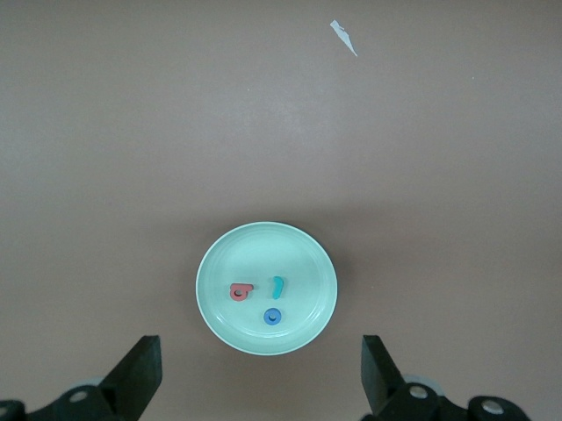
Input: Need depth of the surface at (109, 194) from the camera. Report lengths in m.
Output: approximately 0.478 m
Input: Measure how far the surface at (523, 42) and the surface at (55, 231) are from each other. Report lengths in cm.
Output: approximately 69.3 cm
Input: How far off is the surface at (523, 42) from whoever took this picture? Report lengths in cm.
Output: approximately 44.5 cm
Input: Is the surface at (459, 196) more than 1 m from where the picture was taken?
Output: no
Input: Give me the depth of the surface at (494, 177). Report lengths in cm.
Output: approximately 47.3 cm
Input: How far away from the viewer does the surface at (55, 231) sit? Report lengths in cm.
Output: approximately 48.7 cm
